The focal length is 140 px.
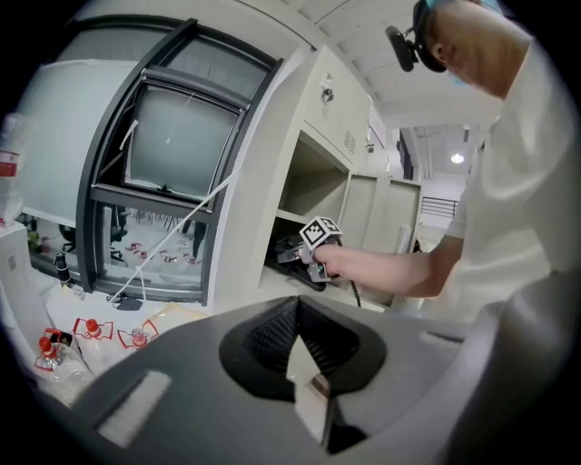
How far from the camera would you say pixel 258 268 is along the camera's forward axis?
0.313m

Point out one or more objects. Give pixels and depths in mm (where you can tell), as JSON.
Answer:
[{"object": "large window", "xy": [172, 146]}, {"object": "locker", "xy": [262, 181], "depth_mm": 339}, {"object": "umbrella", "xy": [303, 276], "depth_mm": 389}]

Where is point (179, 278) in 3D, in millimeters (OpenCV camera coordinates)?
(-939, 392, 923)

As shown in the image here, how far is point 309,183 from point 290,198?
139 mm

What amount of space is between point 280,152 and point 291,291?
0.376 m

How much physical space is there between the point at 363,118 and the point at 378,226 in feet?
1.568

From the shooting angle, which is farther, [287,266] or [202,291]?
[202,291]

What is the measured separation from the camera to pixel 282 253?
0.414m

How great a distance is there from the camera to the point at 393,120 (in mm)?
1141

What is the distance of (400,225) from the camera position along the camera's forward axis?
36.7cm

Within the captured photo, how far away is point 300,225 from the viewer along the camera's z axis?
25.49 inches

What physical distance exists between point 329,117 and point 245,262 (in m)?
0.491

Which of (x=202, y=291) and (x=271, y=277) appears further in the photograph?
(x=202, y=291)

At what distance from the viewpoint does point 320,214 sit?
1.826ft

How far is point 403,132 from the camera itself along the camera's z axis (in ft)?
9.347

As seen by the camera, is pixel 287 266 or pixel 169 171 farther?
pixel 169 171

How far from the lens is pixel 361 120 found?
0.446 m

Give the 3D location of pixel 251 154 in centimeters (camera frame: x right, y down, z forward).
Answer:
(-16.6, -31.2, 50.2)
